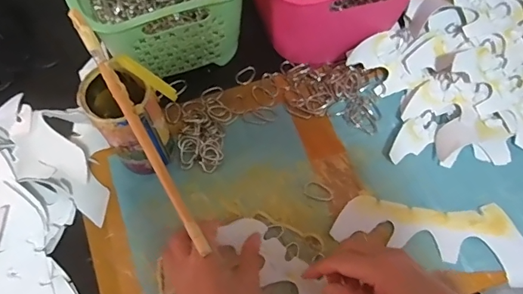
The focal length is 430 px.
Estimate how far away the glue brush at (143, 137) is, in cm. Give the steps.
Opposite edges: (73, 9), (208, 255)
True size parallel to the image plane ≈ 24.2 cm
Apparent size = √((208 − 73)² + (255 − 9)²) = 281 px
Depth = focal length × true size / apparent size = 430 × 24.2 / 281 = 37.0 cm
